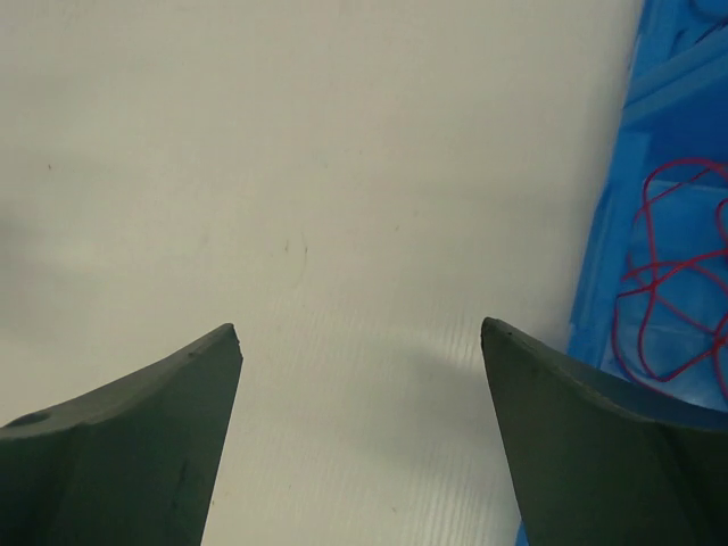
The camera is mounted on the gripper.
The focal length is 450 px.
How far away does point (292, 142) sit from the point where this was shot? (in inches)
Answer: 13.7 in
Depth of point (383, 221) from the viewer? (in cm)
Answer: 30.9 cm
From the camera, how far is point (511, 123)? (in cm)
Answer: 29.0 cm
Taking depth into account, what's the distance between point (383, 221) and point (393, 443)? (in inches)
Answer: 5.8 in
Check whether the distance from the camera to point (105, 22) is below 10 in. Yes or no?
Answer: no
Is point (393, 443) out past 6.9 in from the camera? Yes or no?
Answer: yes
